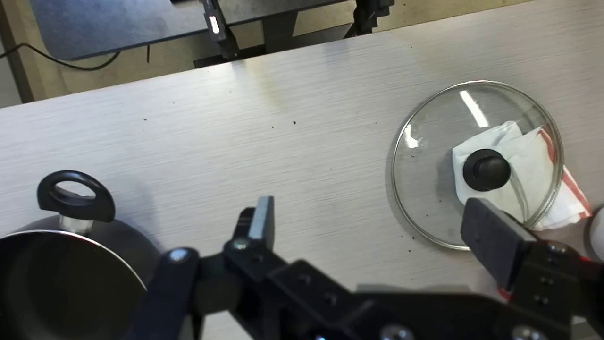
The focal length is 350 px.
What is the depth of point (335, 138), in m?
0.506
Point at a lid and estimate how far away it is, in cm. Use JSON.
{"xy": [486, 170], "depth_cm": 48.4}
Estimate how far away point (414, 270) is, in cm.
55.0
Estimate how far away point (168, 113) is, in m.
0.483
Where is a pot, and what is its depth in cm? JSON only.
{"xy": [66, 284], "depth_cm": 48.5}
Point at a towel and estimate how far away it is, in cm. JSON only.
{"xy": [564, 208], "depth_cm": 53.0}
